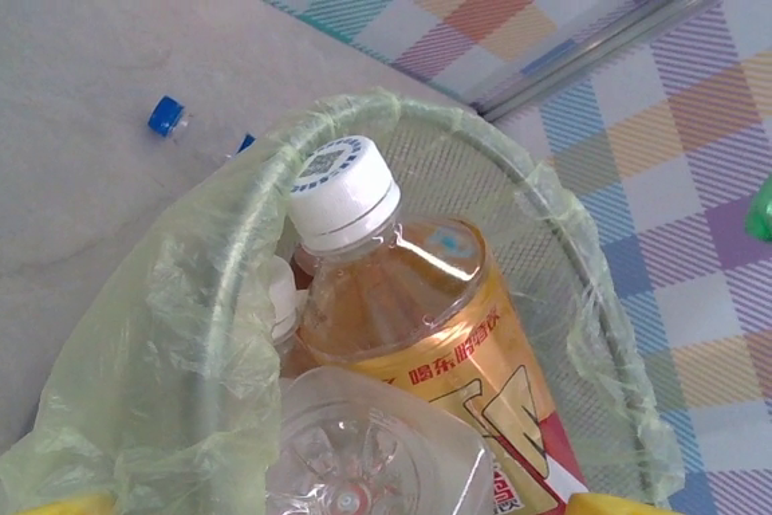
> Between the white cap at (345, 191) and the blue cap at (169, 110), which has the larger pixel column number, counting from the image's left edge: the blue cap at (169, 110) or the white cap at (345, 191)?
the white cap
> Scanning this photo from top to bottom, which do you reach first, the blue cap at (169, 110) or the white cap at (345, 191)?
the blue cap
